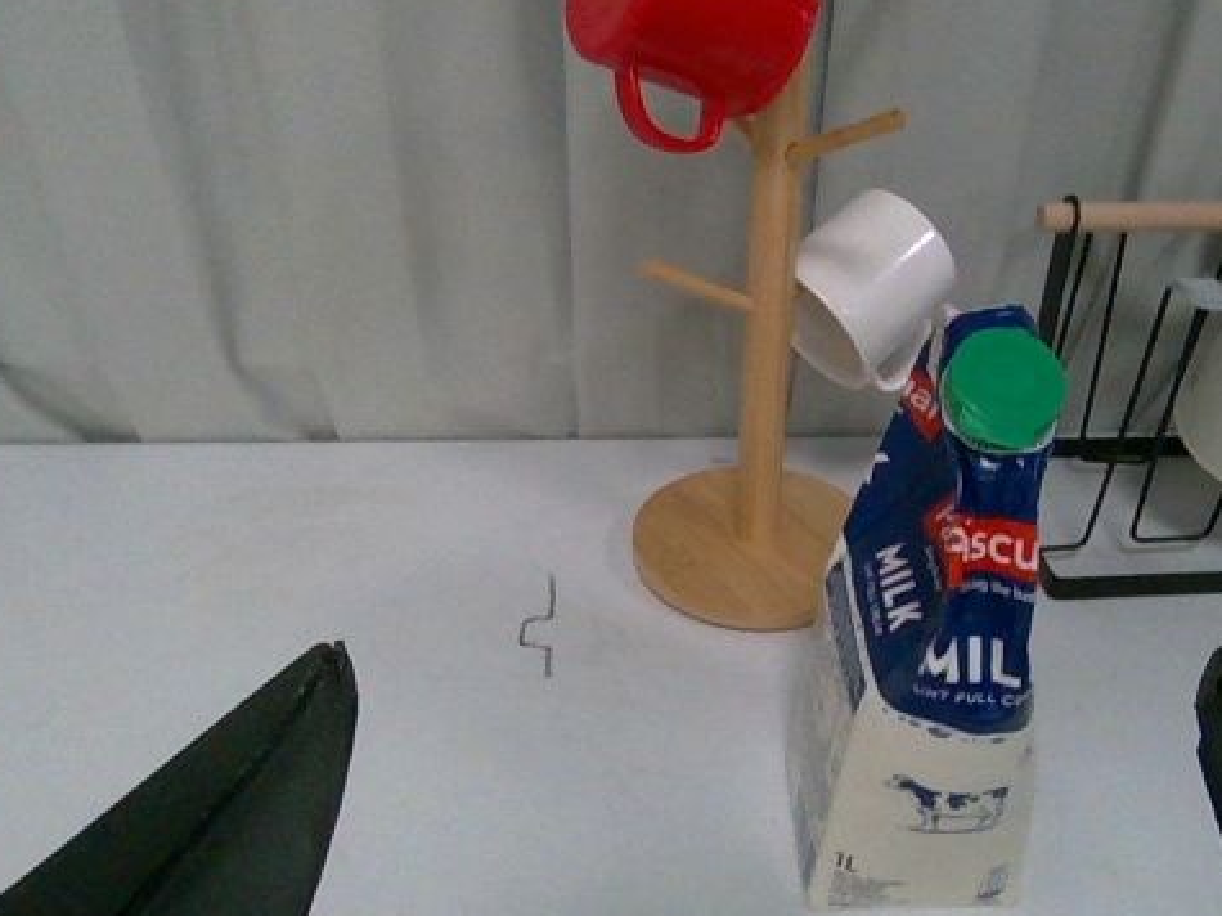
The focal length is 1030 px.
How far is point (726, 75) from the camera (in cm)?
35.9
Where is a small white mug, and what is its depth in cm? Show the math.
Position in the image: (875, 279)
Opposite edges: (822, 374), (908, 201)
Span in the image = sqrt((908 - 822)^2 + (374 - 201)^2) = 193 px
True span: about 8.8 cm
Distance = focal length * true span / span in the image = 1030 * 8.8 / 193 = 47.0 cm
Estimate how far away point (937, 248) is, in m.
0.453
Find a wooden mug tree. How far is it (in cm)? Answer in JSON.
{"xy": [747, 503], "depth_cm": 50.1}
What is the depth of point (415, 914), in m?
0.354
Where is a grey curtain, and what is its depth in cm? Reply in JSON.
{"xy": [230, 114], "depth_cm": 49.2}
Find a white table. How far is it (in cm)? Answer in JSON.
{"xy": [230, 580], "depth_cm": 51.4}
